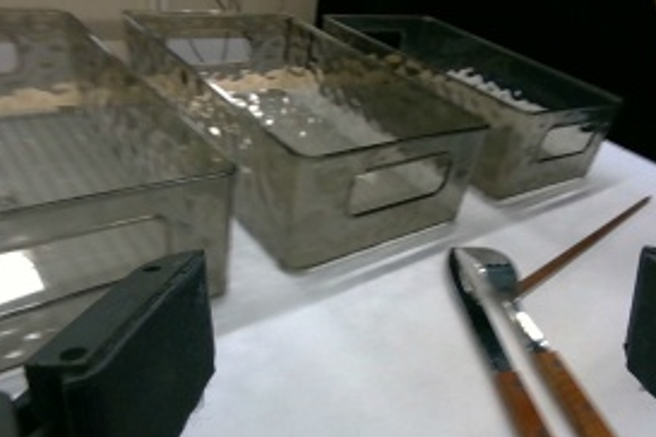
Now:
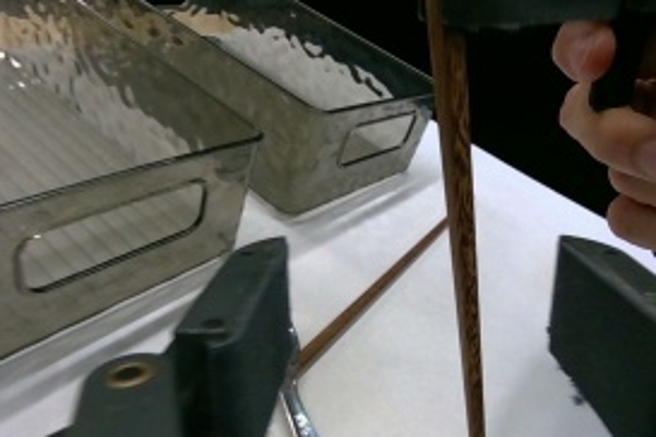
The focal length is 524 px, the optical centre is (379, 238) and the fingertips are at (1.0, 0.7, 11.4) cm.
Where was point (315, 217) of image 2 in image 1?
[514, 203]
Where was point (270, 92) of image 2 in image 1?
[485, 101]
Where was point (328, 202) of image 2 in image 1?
[523, 193]
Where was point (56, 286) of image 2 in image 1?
[364, 216]
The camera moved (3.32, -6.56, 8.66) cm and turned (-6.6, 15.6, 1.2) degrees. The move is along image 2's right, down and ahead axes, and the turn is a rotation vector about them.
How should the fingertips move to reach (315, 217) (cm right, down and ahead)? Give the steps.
Match in image 1: (514, 203)
Lens distortion: small
Corrected for the turn = (514, 203) rotated by (6.6, -15.6, -1.2) degrees = (368, 142)
Parallax in y = 142 - 217 = -75 px
Pixels from centre = 142 - 238 = -96 px
Depth = (focal length × move down - pixels from centre × move ahead) / parallax = (524 × (-6.56) - (-96) × 8.66) / (-75) = (-3437.44 - (-831.36)) / (-75) = -2606.08 / (-75) = 34.7 cm
Right of the camera = (x - centre x) × depth / focal length = (315 - 379) × 34.7 / 524 = -4.2 cm
Down from the camera = (y - centre y) × depth / focal length = (217 - 238) × 34.7 / 524 = -1.4 cm
Offset = (right, down, depth) - fingertips = (-4.2, -1.4, 34.7) - (1.0, 0.7, 11.4) = (-5.2, -2.1, 23.3) cm
Would closing now pinch that exact spot? no
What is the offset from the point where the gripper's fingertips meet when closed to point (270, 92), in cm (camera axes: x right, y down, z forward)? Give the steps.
Match in image 1: (485, 101)
Lens distortion: small
Corrected for the turn = (485, 101) rotated by (6.6, -15.6, -1.2) degrees = (338, 36)
Parallax in x = 338 - 270 = 68 px
Pixels from centre = 338 - 379 = -41 px
Depth = (focal length × move right - pixels from centre × move ahead) / parallax = (524 × 3.32 - (-41) × 8.66) / 68 = (1739.68 - (-355.06)) / 68 = 2094.74 / 68 = 30.8 cm
Right of the camera = (x - centre x) × depth / focal length = (270 - 379) × 30.8 / 524 = -6.4 cm
Down from the camera = (y - centre y) × depth / focal length = (92 - 238) × 30.8 / 524 = -8.6 cm
Offset = (right, down, depth) - fingertips = (-6.4, -8.6, 30.8) - (1.0, 0.7, 11.4) = (-7.4, -9.3, 19.4) cm
Would closing now pinch that exact spot? no
